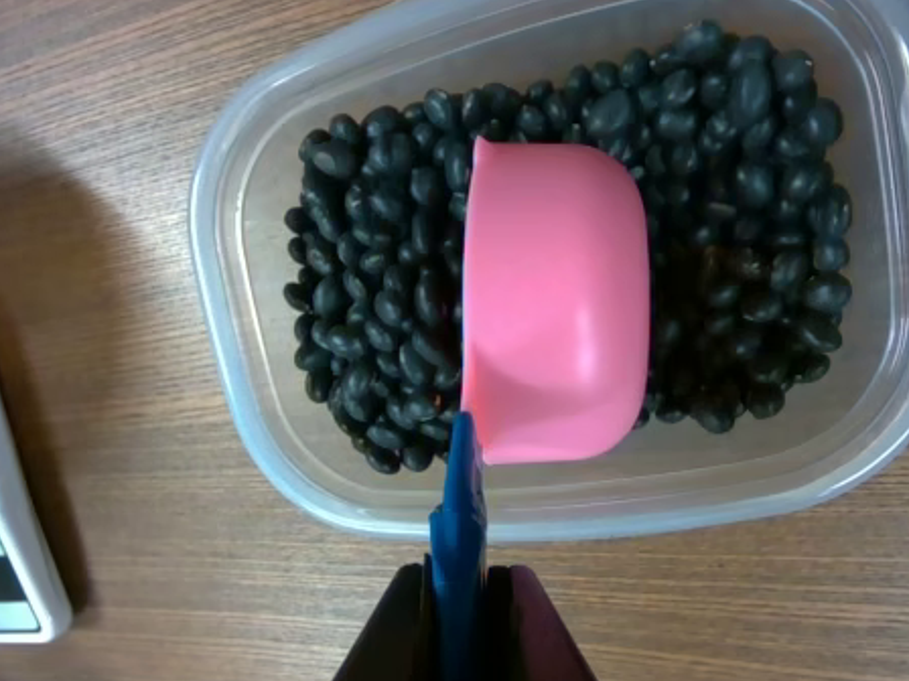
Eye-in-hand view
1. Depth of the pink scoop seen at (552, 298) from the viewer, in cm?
~13.0 cm
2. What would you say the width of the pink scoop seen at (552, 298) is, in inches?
~1.5 in
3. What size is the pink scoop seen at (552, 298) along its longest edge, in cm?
~6.7 cm
